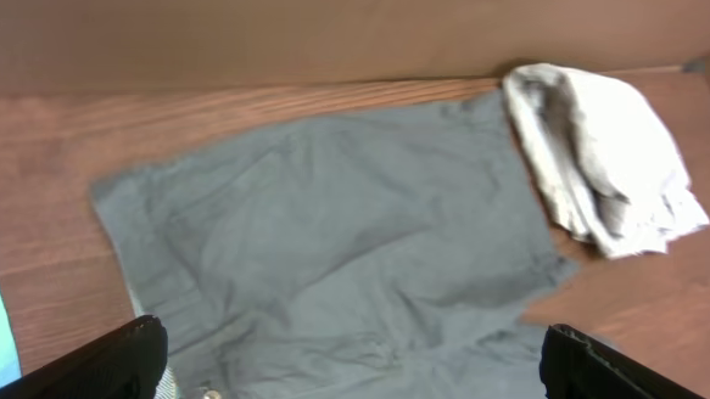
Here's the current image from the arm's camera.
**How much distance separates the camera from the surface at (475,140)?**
Somewhere near 0.550 m.

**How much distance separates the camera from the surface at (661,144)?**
Somewhere near 0.607 m.

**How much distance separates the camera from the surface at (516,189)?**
Somewhere near 0.552 m.

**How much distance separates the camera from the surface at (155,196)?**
Somewhere near 0.391 m.

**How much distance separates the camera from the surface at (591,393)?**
Somewhere near 0.077 m.

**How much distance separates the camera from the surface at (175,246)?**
Somewhere near 0.385 m.

